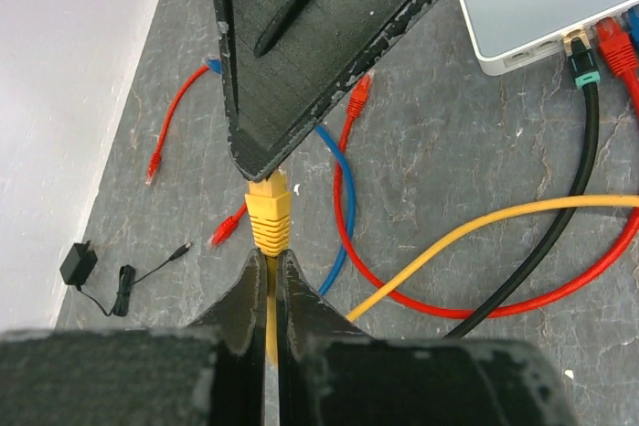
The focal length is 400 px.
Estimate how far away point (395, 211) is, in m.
0.302
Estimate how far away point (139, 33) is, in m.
0.582
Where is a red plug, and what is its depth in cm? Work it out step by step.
Location: (616, 48)
Edge pixels: (605, 18), (625, 72)
Span in the image = √((625 - 605)² + (72 - 18)²) = 58 px
Physical span ≈ 3.5 cm
Distance from the camera = focal length · physical span / span in the image = 400 · 3.5 / 58 = 24.1 cm
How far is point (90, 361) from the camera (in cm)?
3.2
